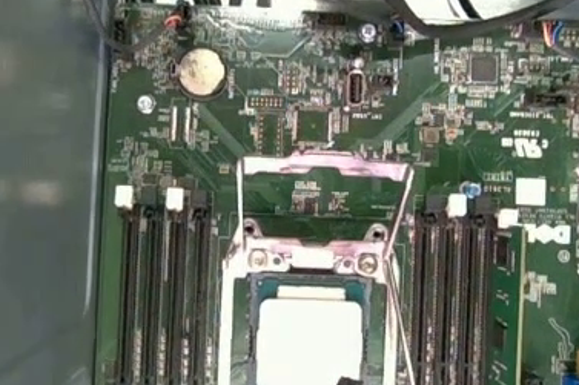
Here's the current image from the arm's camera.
Q1. If one arm comes in from the left edge of the photo and another from the right, which arm is nearer to the coin battery seen at <200, 74>, left or right?
A1. left

Q2. If the camera were pointing due north, would the coin battery seen at <200, 74> be west or east of the cpu?
A2. west

Q3. If a gradient fades the image to black at its bottom edge, which of the cpu or the coin battery seen at <200, 74> would be dimmed more?
A3. the cpu

